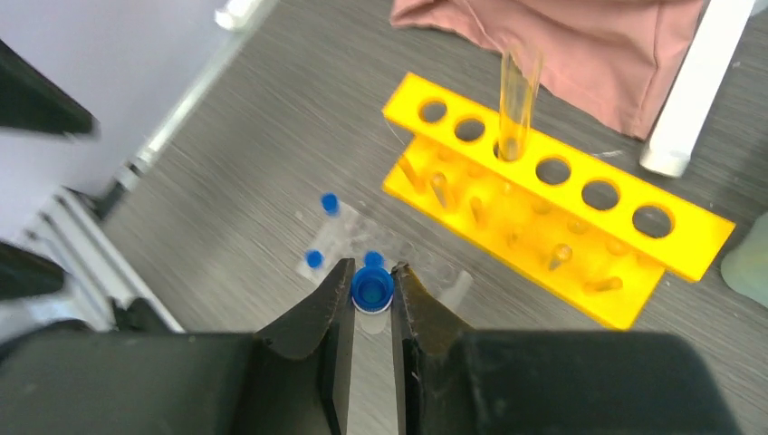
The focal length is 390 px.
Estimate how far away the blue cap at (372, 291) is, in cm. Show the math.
Actual size ~ 1.4 cm
Opposite edges: (372, 267), (372, 313)
Size in pixels = 313 - 267 = 46 px
Distance from the camera = focal length * actual size / size in pixels = 390 * 1.4 / 46 = 11.9 cm
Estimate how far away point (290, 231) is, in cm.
40.3
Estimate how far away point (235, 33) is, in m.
0.511
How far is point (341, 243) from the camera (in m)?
0.377
